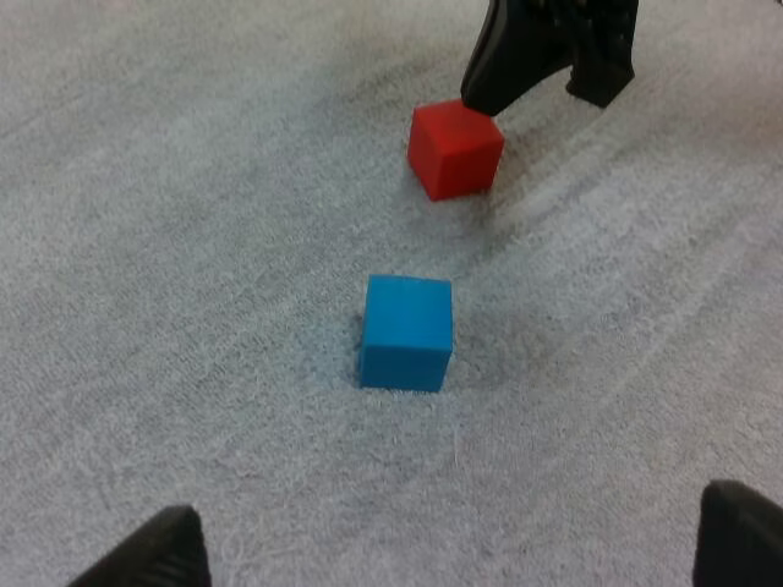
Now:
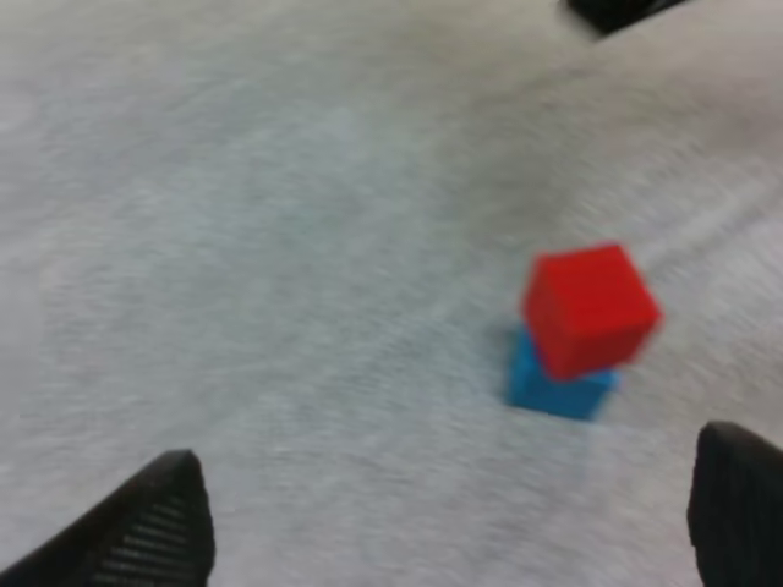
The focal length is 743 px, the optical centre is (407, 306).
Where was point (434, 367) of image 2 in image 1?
[284, 360]
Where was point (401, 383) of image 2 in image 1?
[251, 380]
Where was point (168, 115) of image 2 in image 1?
out of view
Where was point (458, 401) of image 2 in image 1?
[308, 390]
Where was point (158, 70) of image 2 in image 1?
out of view
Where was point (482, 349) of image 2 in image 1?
[330, 336]
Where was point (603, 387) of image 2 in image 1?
[437, 356]
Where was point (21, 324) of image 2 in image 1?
out of view
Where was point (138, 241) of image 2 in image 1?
out of view
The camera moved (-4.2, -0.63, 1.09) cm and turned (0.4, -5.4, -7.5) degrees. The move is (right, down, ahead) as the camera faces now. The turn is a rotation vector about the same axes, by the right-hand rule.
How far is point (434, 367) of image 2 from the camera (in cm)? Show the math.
Same point in image 1: (284, 360)
Lens distortion: small
Corrected for the turn = (284, 360) rotated by (-0.4, 5.4, 7.5) degrees = (349, 353)
Shift in x = 349 - 434 = -85 px
Pixels from centre = 349 - 407 = -58 px
Depth = (focal length * move right - pixels from centre * move ahead) / shift = (743 * (-4.2) - (-58) * 1.09) / (-85) = (-3120.6 - (-63.22)) / (-85) = -3057.38 / (-85) = 36.0 cm
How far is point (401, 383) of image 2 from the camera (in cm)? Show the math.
Same point in image 1: (251, 380)
Lens distortion: small
Corrected for the turn = (251, 380) rotated by (-0.4, 5.4, 7.5) degrees = (314, 368)
Shift in x = 314 - 401 = -87 px
Pixels from centre = 314 - 407 = -93 px
Depth = (focal length * move right - pixels from centre * move ahead) / shift = (743 * (-4.2) - (-93) * 1.09) / (-87) = (-3120.6 - (-101.37)) / (-87) = -3019.23 / (-87) = 34.7 cm
